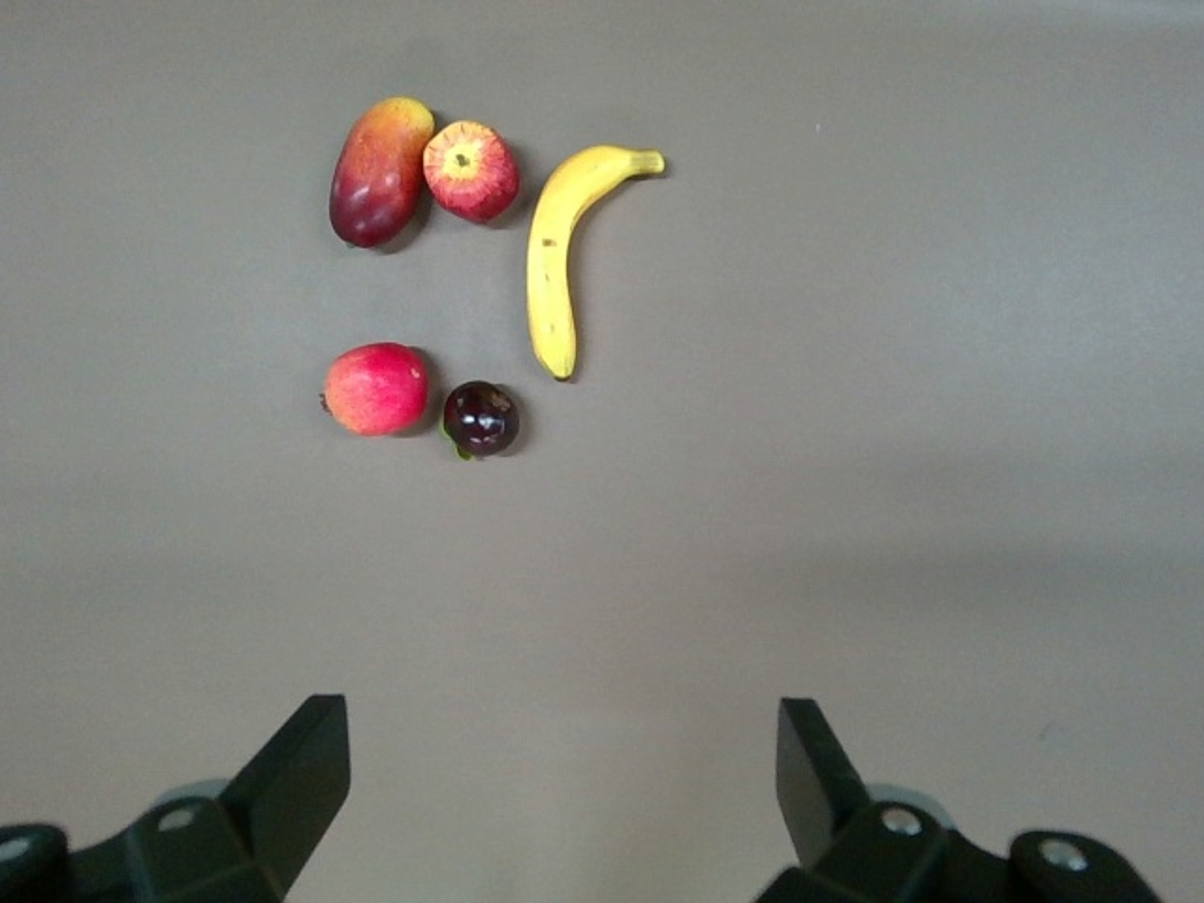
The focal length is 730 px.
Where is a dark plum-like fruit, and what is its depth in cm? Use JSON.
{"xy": [478, 412], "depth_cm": 56.8}
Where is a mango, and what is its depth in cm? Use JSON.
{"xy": [379, 179], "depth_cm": 55.2}
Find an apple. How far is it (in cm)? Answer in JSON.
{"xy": [471, 168], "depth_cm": 53.8}
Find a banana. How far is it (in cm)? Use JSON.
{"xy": [591, 174], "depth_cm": 55.6}
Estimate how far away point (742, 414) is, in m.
0.60
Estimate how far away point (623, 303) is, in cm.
60.0
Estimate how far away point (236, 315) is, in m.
0.63
